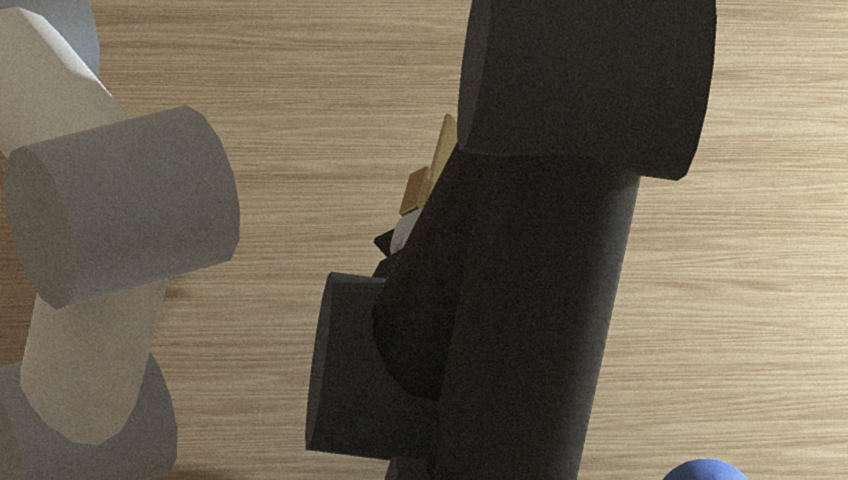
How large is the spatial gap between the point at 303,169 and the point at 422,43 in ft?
0.550

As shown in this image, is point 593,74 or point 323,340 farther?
point 323,340

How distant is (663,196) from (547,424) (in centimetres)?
51.4

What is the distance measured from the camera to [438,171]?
2.064 metres

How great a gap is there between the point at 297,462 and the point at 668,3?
1.557ft

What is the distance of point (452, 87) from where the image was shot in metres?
2.253

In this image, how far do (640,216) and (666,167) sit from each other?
0.535 meters

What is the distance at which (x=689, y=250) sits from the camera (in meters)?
2.174

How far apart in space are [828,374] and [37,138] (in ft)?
2.281

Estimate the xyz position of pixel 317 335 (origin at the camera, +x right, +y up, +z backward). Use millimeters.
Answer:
(-65, -58, -1936)

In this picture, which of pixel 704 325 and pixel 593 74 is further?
pixel 704 325

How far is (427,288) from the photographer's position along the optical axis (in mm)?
1787

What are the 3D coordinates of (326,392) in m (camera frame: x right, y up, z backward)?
(-0.056, -0.088, -1.850)

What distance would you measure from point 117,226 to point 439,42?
0.778 meters

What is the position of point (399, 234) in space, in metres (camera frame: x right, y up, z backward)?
(-0.015, 0.003, -2.007)

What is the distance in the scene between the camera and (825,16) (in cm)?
238.0

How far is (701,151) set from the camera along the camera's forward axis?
88.52 inches

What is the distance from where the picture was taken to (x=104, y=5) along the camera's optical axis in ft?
7.392

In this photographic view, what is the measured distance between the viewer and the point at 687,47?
64.01 inches

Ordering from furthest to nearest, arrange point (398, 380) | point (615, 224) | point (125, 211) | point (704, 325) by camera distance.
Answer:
1. point (704, 325)
2. point (398, 380)
3. point (615, 224)
4. point (125, 211)

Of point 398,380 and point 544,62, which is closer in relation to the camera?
point 544,62

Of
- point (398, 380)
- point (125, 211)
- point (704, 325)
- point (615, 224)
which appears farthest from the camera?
point (704, 325)

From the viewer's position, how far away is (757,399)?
2.083m
